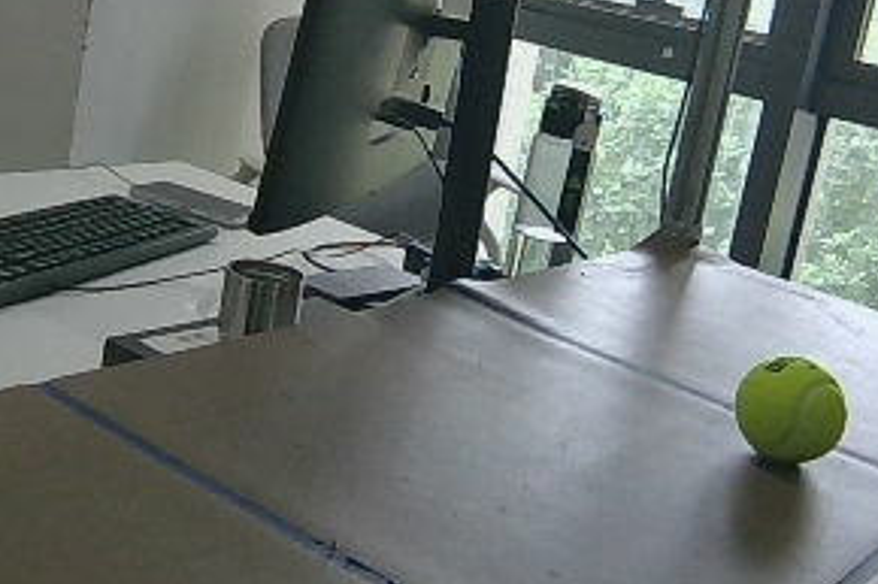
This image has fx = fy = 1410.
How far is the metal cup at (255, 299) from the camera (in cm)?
100.2
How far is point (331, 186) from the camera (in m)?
1.163
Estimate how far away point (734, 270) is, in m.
1.359
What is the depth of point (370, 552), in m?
0.668
